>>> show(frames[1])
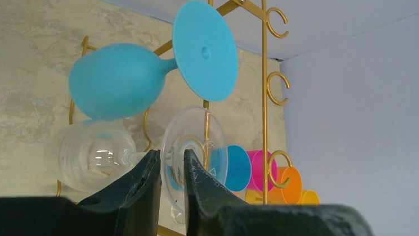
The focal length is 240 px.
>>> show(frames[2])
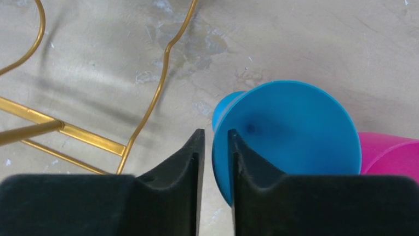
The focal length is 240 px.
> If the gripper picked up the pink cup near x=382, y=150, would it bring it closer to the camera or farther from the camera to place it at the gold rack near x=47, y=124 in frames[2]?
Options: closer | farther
farther
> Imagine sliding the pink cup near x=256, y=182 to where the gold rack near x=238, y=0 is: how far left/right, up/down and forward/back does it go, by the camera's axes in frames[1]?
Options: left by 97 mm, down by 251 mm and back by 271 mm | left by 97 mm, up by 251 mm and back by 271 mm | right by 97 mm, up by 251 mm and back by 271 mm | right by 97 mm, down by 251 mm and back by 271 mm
left by 97 mm, up by 251 mm and back by 271 mm
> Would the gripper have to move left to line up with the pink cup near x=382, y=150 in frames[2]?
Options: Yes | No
No
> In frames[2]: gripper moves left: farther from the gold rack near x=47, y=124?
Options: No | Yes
No
